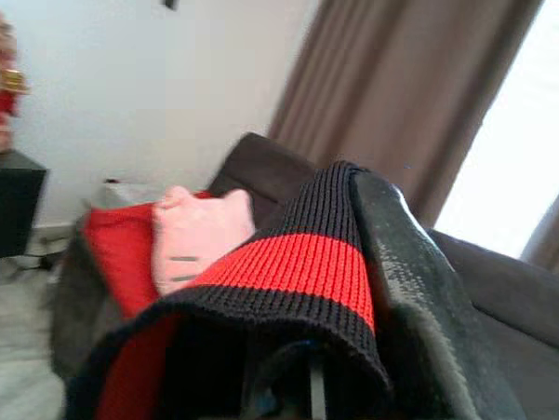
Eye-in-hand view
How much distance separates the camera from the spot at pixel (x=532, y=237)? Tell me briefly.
144.7 cm, roughly.

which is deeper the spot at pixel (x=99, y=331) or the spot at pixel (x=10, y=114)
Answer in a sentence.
The spot at pixel (x=10, y=114) lies farther out.

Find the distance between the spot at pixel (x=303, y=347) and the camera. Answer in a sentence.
I'd say 7.1 cm.

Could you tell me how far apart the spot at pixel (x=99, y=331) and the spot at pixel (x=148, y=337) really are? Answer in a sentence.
They're about 108.7 cm apart.

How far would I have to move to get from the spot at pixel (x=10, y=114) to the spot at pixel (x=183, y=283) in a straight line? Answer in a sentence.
They're about 96.2 cm apart.

